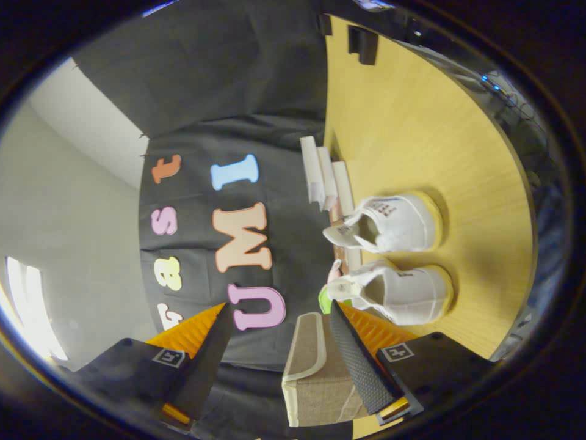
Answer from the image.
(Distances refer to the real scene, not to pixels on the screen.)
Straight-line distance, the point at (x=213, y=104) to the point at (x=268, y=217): 32.5in.
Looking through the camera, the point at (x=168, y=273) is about 43.2in away.
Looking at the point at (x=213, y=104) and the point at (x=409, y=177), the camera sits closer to the point at (x=409, y=177).
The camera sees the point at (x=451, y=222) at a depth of 6.7in.
